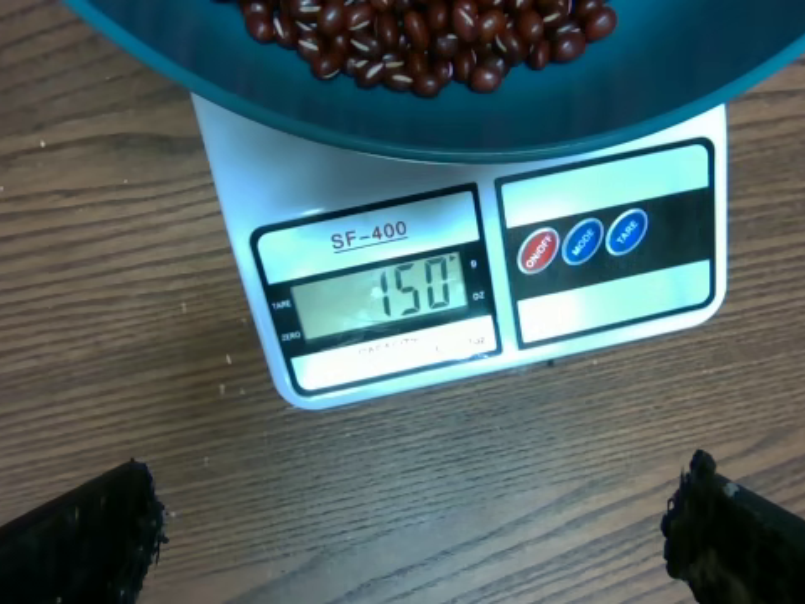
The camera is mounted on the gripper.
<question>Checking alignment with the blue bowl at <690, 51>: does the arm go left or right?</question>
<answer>For the blue bowl at <690, 51>, it's right.</answer>
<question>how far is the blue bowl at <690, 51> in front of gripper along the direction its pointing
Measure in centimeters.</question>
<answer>4.5 cm more.</answer>
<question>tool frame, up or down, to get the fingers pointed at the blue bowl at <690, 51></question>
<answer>It's up in the gripper's frame.</answer>
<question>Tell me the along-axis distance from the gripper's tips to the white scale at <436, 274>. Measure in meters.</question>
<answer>Looks like 0.087 m.</answer>
